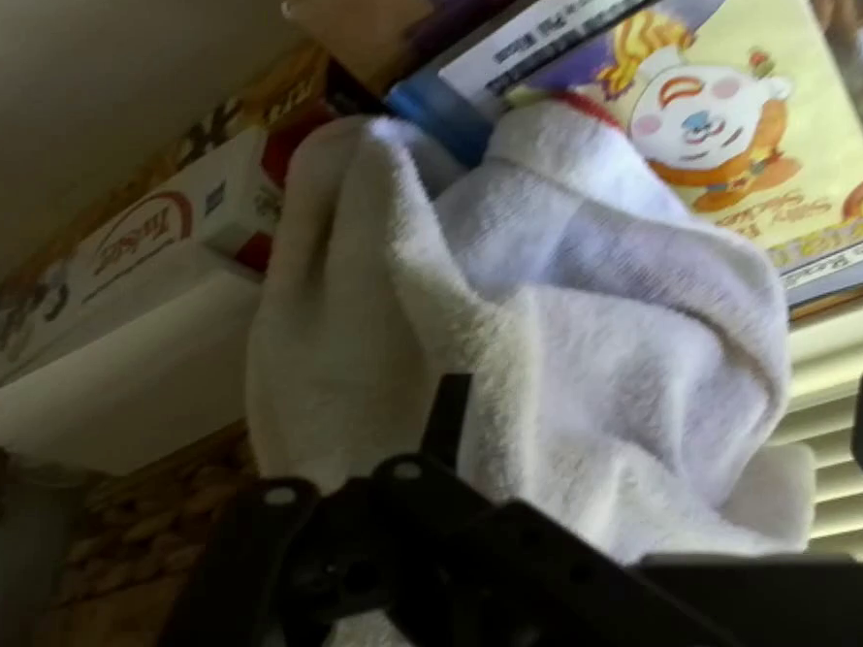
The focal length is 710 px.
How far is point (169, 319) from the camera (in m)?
0.280
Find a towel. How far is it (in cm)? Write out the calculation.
Position in the image: (528, 272)
Opposite edges: (271, 258), (788, 378)
Apparent span = sqrt((788 - 271)^2 + (378 - 258)^2) = 531 px
Actual span ≈ 17.7 cm
Depth = focal length * actual span / apparent span = 710 * 17.7 / 531 = 23.7 cm
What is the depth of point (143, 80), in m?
0.324
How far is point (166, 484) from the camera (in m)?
0.385
